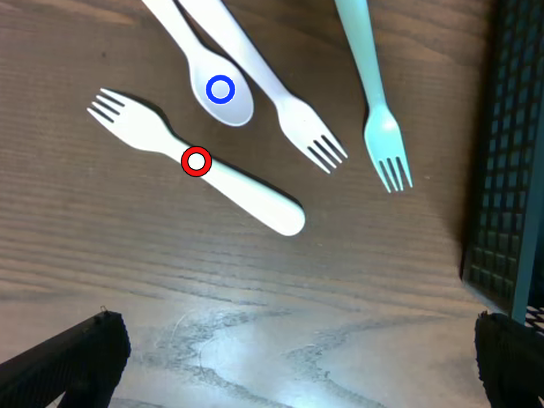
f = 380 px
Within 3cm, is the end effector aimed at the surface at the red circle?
no
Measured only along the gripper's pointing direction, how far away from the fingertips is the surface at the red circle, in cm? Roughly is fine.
16cm
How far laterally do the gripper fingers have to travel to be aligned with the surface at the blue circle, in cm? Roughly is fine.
5cm to the left
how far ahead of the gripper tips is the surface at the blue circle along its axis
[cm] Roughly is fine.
18cm
